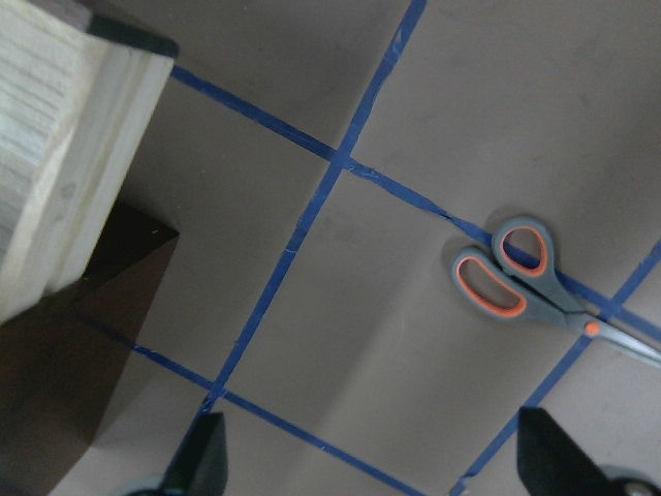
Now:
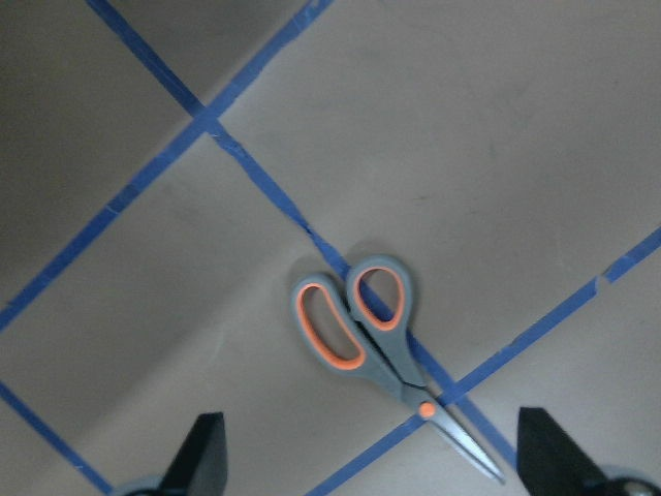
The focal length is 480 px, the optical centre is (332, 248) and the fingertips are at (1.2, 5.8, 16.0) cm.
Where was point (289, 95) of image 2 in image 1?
[399, 117]
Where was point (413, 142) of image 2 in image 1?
[513, 117]
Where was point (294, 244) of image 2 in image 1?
[439, 231]
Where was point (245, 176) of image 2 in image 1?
[384, 191]
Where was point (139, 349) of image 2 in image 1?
[342, 347]
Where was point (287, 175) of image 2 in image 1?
[417, 179]
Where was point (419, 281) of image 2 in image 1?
[554, 227]
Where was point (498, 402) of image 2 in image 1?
[653, 304]
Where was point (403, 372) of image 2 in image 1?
[562, 304]
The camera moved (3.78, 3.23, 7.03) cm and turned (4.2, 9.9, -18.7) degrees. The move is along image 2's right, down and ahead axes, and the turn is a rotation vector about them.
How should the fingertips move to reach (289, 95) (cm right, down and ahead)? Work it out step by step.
Same point in image 1: (399, 117)
Lens distortion: small
With the camera's turn undone = (399, 117) rotated by (-4.2, -9.9, 18.7) degrees = (348, 169)
Disparity in y = 169 - 95 = 74 px
Pixels from centre = 169 - 248 = -79 px
Depth = (focal length * move down - pixels from centre * move ahead) / disparity = (480 * 3.23 - (-79) * 7.03) / 74 = (1550.4 - (-555.37)) / 74 = 2105.77 / 74 = 28.5 cm
Right of the camera = (x - centre x) * depth / focal length = (289 - 332) * 28.5 / 480 = -2.6 cm
Down from the camera = (y - centre y) * depth / focal length = (95 - 248) * 28.5 / 480 = -9.1 cm
From the fingertips = (right, down, depth) - fingertips = (-2.6, -9.1, 28.5) - (1.2, 5.8, 16.0) = (-3.8, -14.9, 12.5) cm
If I closed now, would that point be between the fingertips? no
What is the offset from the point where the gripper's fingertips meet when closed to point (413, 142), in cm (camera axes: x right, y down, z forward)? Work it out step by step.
Same point in image 1: (513, 117)
Lens distortion: small
With the camera's turn undone = (513, 117) rotated by (-4.2, -9.9, 18.7) degrees = (447, 207)
Disparity in y = 207 - 142 = 65 px
Pixels from centre = 207 - 248 = -41 px
Depth = (focal length * move down - pixels from centre * move ahead) / disparity = (480 * 3.23 - (-41) * 7.03) / 65 = (1550.4 - (-288.23)) / 65 = 1838.63 / 65 = 28.3 cm
Right of the camera = (x - centre x) * depth / focal length = (413 - 332) * 28.3 / 480 = 4.8 cm
Down from the camera = (y - centre y) * depth / focal length = (142 - 248) * 28.3 / 480 = -6.2 cm
From the fingertips = (right, down, depth) - fingertips = (4.8, -6.2, 28.3) - (1.2, 5.8, 16.0) = (3.6, -12.0, 12.3) cm
If I closed now, would that point be between the fingertips? no
